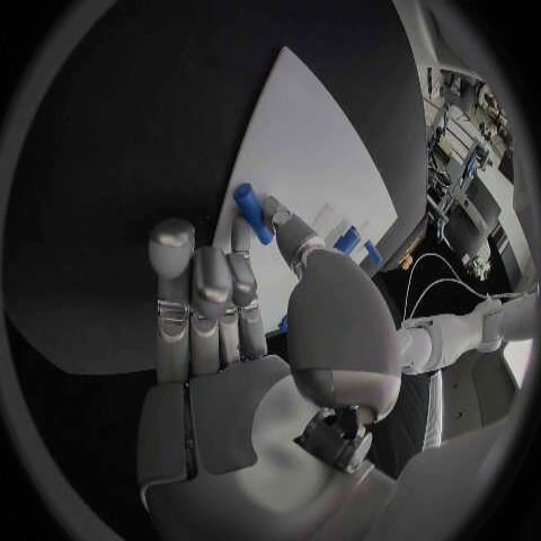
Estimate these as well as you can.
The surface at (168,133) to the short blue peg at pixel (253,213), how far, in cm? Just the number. 7.4
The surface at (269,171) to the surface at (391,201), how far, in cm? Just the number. 25.3
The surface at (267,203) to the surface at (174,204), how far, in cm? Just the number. 7.2
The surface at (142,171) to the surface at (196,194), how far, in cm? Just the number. 4.1
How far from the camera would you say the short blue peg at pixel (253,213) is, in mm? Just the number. 111
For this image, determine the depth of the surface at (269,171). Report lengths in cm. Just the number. 10.7
